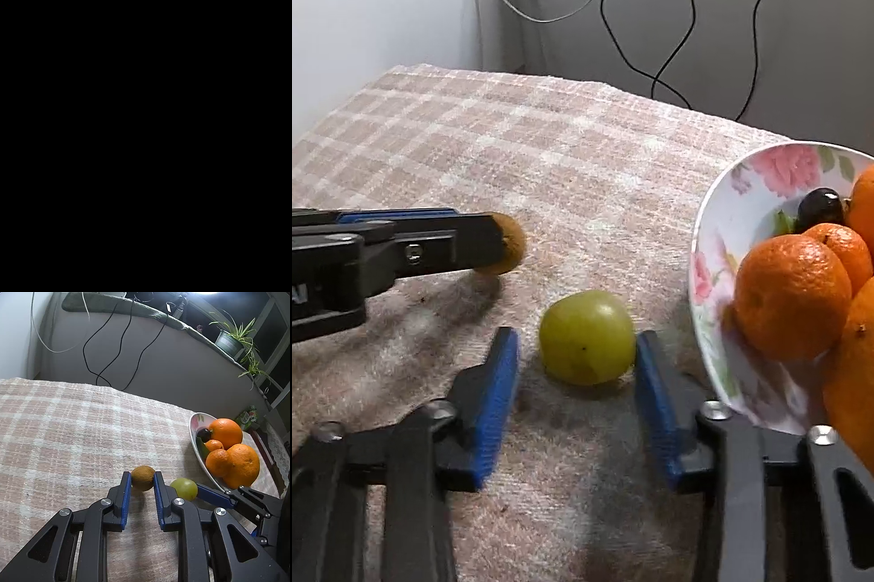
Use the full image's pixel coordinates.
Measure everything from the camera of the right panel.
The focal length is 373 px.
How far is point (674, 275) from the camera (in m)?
0.156
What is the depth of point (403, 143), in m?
0.236
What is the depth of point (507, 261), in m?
0.142
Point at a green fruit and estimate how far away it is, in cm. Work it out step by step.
Pixel: (587, 338)
Edge pixels: (538, 340), (634, 336)
Size in the image = sqrt((634 - 538)^2 + (340 - 336)^2) = 96 px
True size: about 3.1 cm
Distance = focal length * true size / size in the image = 373 * 3.1 / 96 = 12.0 cm
